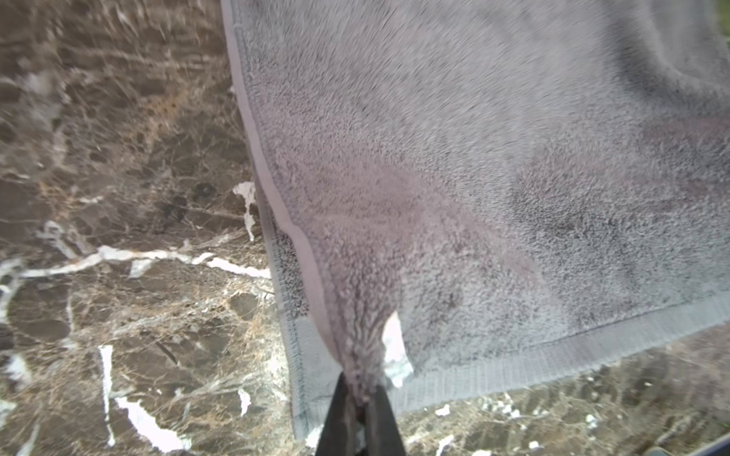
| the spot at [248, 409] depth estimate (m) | 0.18 |
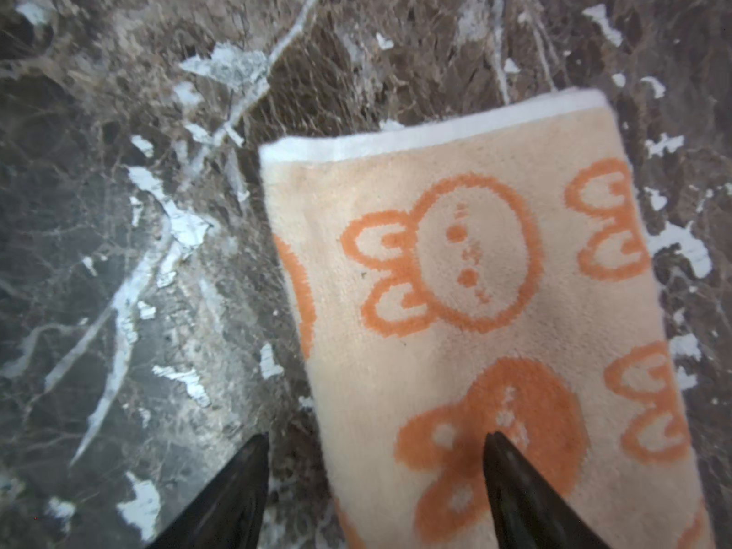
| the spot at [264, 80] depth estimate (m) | 0.11 |
